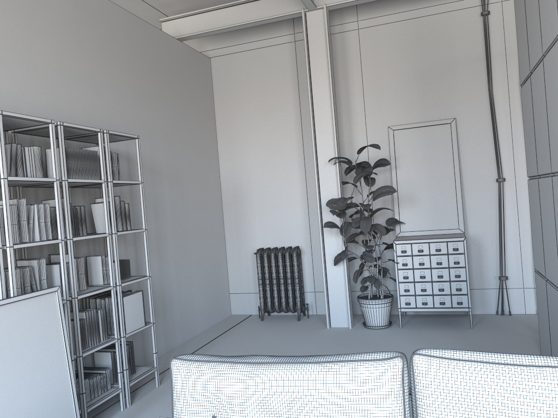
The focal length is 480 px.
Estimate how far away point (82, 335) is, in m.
3.628
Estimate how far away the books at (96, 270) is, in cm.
403.1
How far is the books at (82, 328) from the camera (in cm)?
368.5
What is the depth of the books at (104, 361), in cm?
402.8
